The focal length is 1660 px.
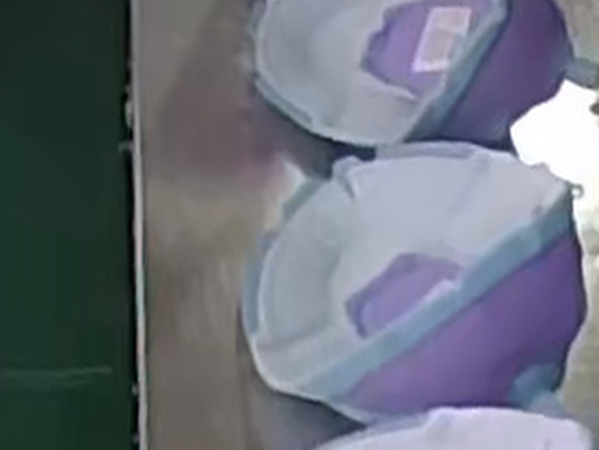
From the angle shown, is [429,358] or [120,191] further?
[120,191]

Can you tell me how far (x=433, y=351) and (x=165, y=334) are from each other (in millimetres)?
115

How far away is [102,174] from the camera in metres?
0.77

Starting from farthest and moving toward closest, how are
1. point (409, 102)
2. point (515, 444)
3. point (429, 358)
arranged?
point (409, 102) > point (429, 358) > point (515, 444)

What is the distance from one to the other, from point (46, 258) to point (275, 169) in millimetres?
115

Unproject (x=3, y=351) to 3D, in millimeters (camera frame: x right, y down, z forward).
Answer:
(-123, 53, 692)

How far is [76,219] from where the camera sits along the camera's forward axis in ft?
2.41

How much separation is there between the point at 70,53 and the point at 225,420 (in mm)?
250

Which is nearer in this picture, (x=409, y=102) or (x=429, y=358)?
(x=429, y=358)

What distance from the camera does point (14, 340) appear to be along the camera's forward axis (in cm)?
69.5

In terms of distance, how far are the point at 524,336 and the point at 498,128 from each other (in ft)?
0.48

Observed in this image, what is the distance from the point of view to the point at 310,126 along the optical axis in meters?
0.75

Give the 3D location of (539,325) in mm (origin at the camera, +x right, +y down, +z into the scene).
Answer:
(88, 37, 614)

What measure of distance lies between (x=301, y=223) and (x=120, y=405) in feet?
0.37

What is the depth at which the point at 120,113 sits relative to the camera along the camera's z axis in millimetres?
800

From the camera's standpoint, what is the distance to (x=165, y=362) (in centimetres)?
65.5

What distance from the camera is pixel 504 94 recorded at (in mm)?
725

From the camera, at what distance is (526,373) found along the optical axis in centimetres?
62.0

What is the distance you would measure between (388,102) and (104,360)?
178 mm

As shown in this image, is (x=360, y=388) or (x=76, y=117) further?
(x=76, y=117)

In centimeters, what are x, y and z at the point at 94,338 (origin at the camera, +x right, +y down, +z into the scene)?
(-8.5, 4.7, 69.0)

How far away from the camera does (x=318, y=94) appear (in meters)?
0.76

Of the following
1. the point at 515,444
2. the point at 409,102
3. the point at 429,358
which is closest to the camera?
the point at 515,444
